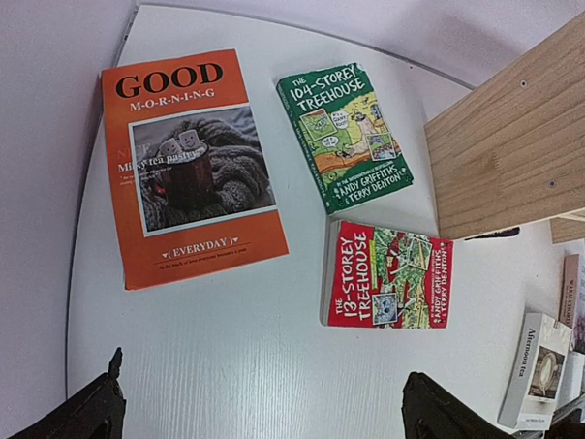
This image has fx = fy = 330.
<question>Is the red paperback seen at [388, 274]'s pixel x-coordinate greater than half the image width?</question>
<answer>yes</answer>
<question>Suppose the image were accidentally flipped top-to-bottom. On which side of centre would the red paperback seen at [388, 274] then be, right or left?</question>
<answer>right</answer>
